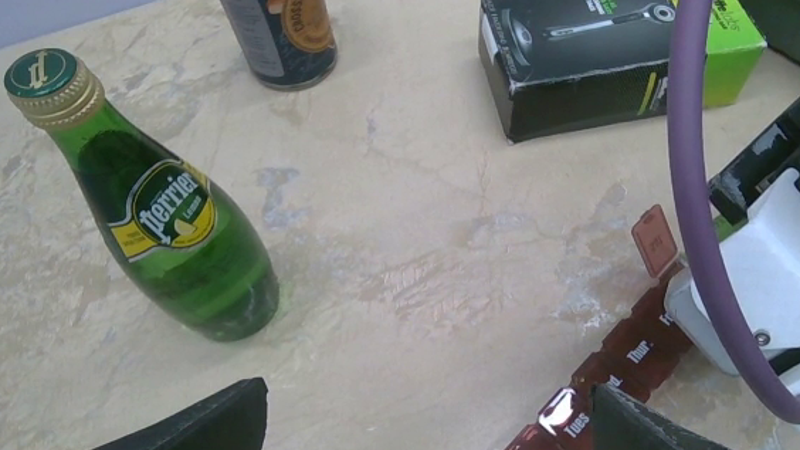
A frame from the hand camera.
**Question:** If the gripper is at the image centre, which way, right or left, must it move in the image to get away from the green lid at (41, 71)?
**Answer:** right

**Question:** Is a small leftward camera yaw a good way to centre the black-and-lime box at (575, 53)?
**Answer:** no

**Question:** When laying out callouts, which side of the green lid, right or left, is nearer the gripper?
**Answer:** right

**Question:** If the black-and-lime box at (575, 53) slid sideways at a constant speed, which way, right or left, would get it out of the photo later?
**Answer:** left

